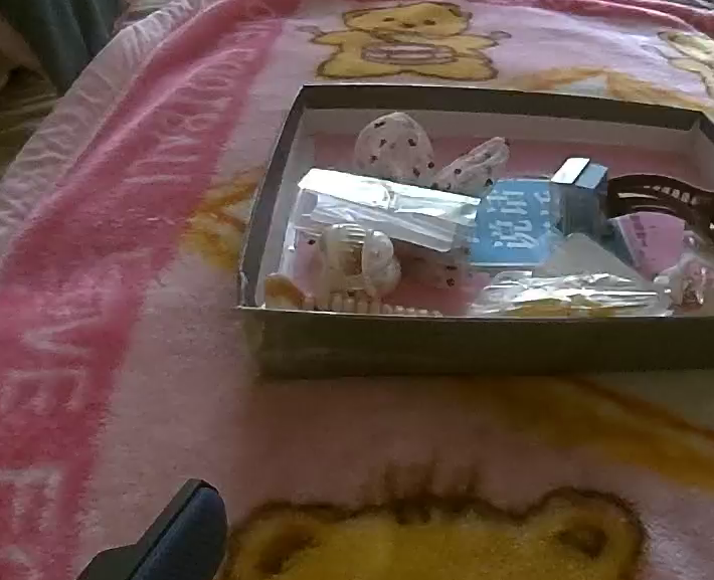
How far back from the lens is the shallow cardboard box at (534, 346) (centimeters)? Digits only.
25.2
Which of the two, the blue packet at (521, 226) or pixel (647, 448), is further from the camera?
blue packet at (521, 226)
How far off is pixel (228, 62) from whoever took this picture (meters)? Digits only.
0.526
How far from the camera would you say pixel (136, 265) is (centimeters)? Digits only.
33.3
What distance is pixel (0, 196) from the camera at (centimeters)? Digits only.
37.3
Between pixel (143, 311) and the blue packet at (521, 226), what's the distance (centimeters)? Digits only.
21.3
